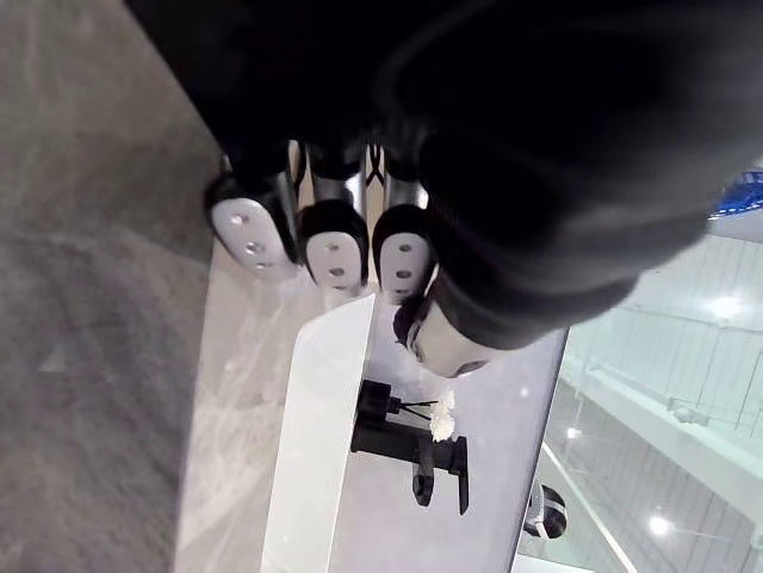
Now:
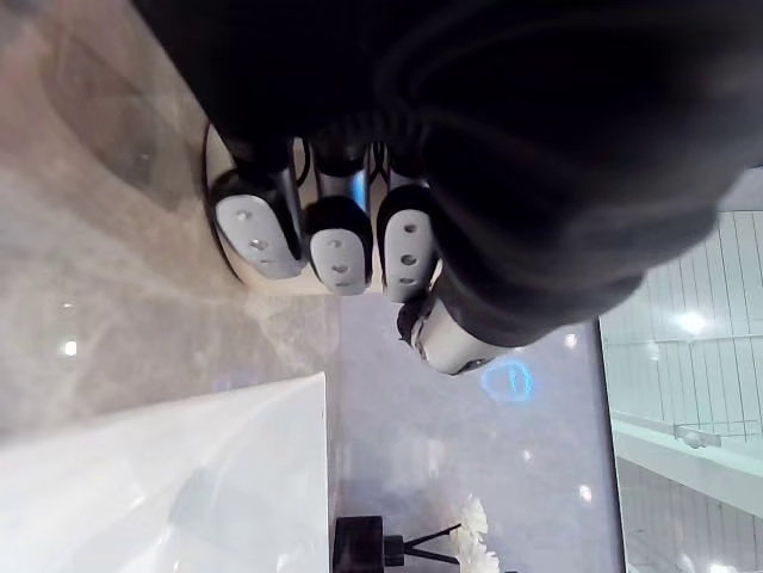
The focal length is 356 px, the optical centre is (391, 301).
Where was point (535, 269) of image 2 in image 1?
on the gripper
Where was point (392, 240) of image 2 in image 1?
moved
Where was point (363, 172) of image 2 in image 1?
on the gripper
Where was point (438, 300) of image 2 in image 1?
on the gripper
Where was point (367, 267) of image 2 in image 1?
on the gripper
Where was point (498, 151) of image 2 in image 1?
on the gripper
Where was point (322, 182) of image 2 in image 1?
on the gripper
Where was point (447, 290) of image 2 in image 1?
on the gripper
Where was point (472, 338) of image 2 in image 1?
on the gripper
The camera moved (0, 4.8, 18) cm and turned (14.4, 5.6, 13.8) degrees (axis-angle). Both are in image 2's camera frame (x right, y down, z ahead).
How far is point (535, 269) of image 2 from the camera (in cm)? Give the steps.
Same point in image 1: it moves with the camera, so can't triangulate
Depth by eye ≈ 6.2 cm
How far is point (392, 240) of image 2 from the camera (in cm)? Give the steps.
Same point in image 1: it moved, so can't triangulate
Depth by eye ≈ 8.9 cm
